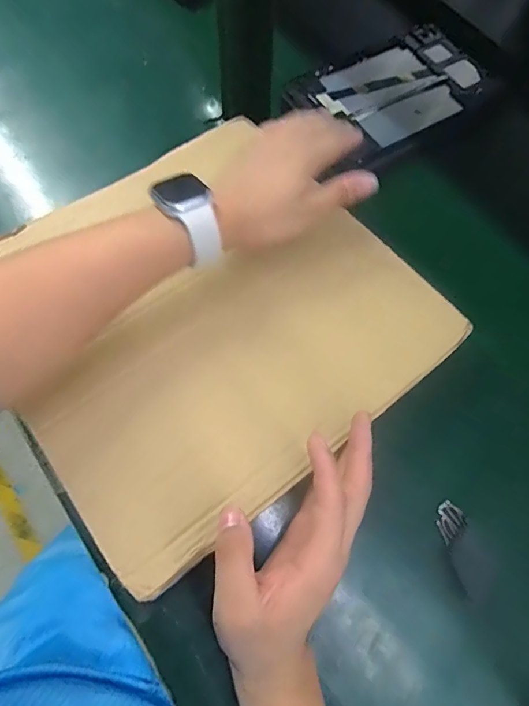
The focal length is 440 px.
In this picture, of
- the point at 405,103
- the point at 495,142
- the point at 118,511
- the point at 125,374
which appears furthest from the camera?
the point at 495,142

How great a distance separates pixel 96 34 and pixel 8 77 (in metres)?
0.127

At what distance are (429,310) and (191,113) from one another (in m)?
0.368

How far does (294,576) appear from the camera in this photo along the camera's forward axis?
0.864ft

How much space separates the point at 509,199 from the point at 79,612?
3.280 ft

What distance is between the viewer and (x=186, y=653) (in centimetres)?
32.6

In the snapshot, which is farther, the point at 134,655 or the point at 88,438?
the point at 134,655

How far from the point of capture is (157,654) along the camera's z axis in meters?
0.327

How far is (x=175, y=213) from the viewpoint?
1.036 ft

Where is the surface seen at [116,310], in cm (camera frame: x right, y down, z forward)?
(-11.5, -3.3, 34.3)

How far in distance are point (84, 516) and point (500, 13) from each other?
108.7 centimetres

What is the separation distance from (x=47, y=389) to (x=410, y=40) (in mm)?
605

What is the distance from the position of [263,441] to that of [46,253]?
8.08 inches

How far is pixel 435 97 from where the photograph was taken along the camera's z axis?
0.527 meters

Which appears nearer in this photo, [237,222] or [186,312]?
[237,222]

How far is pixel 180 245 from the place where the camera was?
339 mm

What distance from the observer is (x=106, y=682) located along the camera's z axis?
0.361 meters

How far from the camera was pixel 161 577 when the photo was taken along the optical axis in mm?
302

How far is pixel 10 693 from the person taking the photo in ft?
1.063

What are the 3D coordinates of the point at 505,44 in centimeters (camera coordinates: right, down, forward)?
(46.9, -60.2, 85.9)

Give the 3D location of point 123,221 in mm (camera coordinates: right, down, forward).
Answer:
(-101, -95, 317)

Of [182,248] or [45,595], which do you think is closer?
[182,248]

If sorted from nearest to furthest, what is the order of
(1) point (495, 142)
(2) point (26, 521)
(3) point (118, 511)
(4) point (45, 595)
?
(3) point (118, 511), (4) point (45, 595), (1) point (495, 142), (2) point (26, 521)
